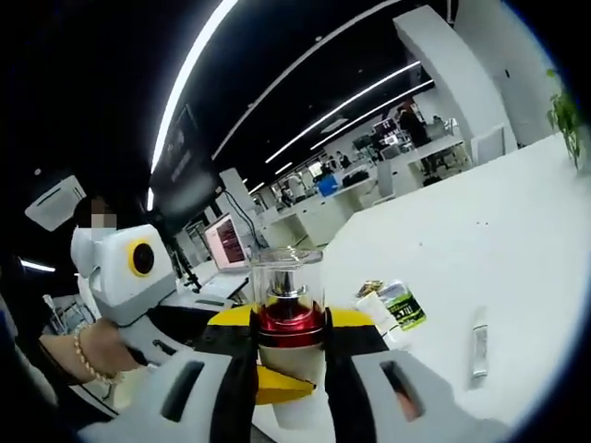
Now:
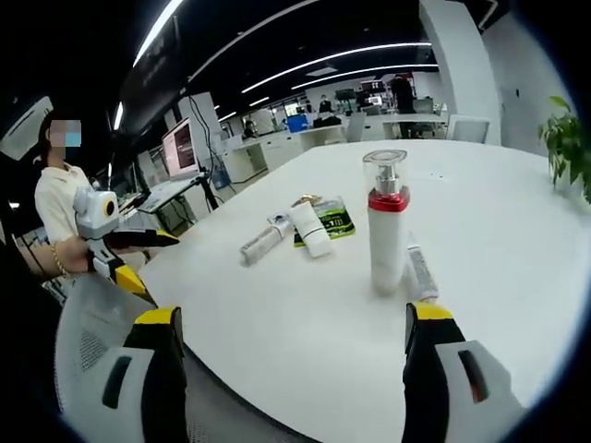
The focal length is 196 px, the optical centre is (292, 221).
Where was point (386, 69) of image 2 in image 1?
[389, 104]
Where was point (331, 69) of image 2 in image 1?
[341, 120]
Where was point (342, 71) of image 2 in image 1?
[352, 119]
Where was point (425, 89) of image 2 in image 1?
[429, 108]
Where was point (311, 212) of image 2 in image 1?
[381, 306]
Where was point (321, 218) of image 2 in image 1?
[390, 308]
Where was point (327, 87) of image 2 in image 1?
[343, 138]
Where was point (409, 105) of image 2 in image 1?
[423, 136]
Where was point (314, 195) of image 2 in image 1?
[375, 280]
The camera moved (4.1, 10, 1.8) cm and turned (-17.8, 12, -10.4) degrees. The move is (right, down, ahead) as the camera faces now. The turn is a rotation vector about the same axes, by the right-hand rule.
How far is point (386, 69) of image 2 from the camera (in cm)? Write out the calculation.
Match in image 1: (389, 104)
Lens distortion: too large to triangulate
Depth: about 402.2 cm
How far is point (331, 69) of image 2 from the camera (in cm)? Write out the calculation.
Match in image 1: (341, 120)
Lens distortion: too large to triangulate
Depth: about 446.9 cm
